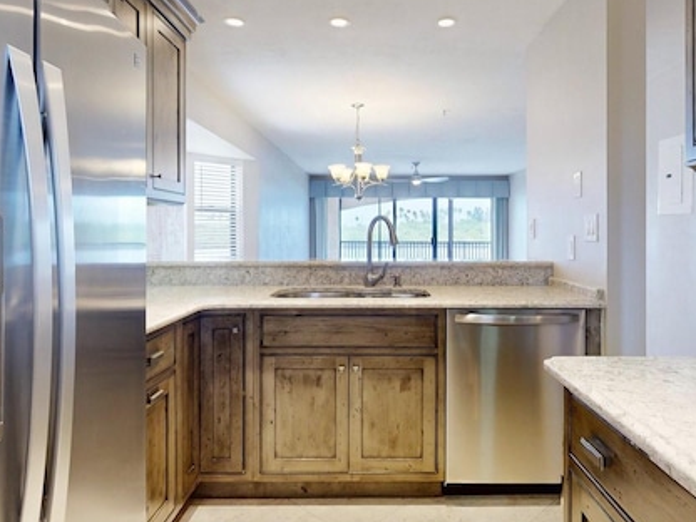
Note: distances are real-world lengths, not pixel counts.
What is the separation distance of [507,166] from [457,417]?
7.74m

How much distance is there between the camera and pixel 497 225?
11047 millimetres

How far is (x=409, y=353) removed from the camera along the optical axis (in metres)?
2.52

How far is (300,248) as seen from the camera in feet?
31.7

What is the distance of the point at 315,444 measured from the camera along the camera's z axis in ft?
8.33

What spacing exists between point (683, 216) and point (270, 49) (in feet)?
11.4

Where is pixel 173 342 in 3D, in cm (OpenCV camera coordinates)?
(-70, 32, 222)

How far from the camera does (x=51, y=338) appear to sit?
38.1 inches

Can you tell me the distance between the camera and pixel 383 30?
3.26 meters

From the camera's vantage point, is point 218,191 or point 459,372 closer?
point 459,372

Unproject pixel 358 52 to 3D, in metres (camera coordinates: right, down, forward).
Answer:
(0.08, -1.43, 3.66)

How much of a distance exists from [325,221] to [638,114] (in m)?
8.98

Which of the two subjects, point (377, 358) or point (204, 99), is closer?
point (377, 358)

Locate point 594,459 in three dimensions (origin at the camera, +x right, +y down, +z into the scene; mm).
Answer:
(491, 392, 1099)

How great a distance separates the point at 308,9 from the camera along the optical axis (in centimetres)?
296

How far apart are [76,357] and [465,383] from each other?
70.0 inches

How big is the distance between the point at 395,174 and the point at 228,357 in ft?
27.7

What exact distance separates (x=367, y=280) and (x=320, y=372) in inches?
29.8

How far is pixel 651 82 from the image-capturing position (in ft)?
14.3

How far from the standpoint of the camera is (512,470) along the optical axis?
8.26 ft

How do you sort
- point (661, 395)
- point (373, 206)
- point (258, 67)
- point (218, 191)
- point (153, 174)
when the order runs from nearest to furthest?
point (661, 395) → point (153, 174) → point (258, 67) → point (218, 191) → point (373, 206)

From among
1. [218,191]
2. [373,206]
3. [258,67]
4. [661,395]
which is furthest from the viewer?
[373,206]
